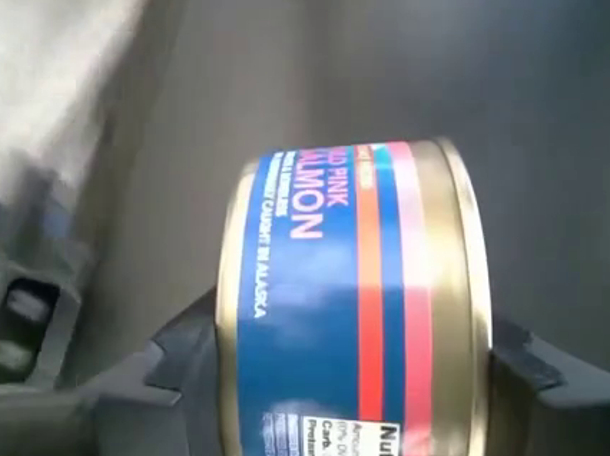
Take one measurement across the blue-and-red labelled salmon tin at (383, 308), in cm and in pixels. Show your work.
Actual size ≈ 4.6 cm
Endpoints: (216, 308), (490, 308)
Size in the image = 490 - 216 = 274 px
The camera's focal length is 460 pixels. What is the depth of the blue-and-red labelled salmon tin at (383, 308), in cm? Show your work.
Distance from the camera = focal length · actual size / size in the image = 460 · 4.6 / 274 = 7.7 cm
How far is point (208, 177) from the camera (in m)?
0.213
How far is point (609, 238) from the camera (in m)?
0.185
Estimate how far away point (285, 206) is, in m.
0.088
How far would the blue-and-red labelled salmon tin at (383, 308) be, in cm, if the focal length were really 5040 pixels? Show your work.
Distance from the camera = focal length · actual size / size in the image = 5040 · 4.6 / 274 = 84.6 cm
